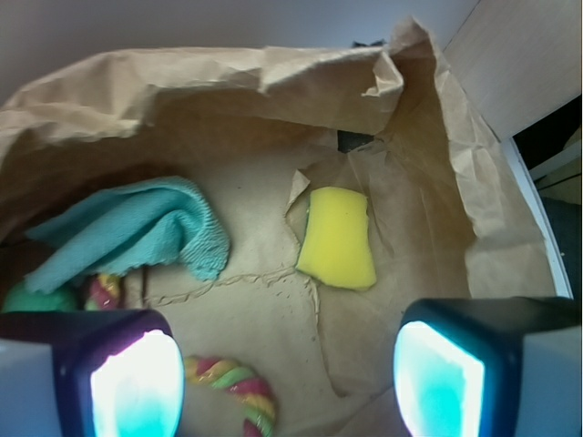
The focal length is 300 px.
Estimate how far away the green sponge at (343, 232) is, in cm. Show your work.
True size: about 5.6 cm
Endpoints: (333, 286), (352, 190)
Size in the image = sqrt((352 - 333)^2 + (286 - 190)^2) = 98 px
Depth = focal length * true size / size in the image = 300 * 5.6 / 98 = 17.1 cm
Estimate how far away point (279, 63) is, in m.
0.09
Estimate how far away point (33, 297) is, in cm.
15.6
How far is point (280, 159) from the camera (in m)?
0.21
